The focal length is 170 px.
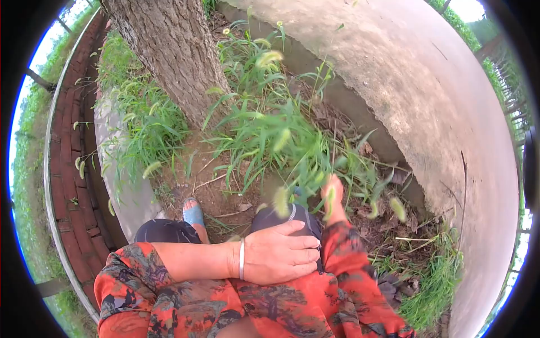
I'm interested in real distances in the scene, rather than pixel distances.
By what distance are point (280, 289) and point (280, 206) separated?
0.376ft

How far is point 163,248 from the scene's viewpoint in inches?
7.94

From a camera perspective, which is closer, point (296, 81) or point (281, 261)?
point (281, 261)

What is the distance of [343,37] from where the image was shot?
0.568 metres

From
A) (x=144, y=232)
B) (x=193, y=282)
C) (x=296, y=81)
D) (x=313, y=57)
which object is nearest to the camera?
(x=193, y=282)

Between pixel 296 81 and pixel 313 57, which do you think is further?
pixel 296 81

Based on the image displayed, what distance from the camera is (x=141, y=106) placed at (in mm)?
508

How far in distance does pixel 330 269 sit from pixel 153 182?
79.8cm

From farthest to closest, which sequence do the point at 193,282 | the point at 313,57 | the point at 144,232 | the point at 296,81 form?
the point at 296,81 → the point at 313,57 → the point at 144,232 → the point at 193,282

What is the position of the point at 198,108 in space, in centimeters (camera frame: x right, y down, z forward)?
(-20.2, -16.6, 41.4)

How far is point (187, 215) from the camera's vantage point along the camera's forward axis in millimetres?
630

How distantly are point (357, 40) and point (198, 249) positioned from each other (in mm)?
946

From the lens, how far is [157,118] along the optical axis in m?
0.539

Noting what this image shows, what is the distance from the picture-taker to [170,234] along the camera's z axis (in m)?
0.288

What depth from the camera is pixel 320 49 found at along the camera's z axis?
542mm

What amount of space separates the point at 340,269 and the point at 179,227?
34.8cm

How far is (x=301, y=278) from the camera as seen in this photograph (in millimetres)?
191

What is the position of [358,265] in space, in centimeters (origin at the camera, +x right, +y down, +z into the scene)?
(15.9, 17.8, 26.1)

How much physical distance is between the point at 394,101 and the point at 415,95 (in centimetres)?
18.1

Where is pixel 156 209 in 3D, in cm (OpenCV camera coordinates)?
(-53.5, 17.9, 64.8)

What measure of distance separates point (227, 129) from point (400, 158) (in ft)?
2.106

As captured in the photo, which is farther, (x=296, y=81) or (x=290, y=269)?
(x=296, y=81)

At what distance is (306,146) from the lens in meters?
0.518
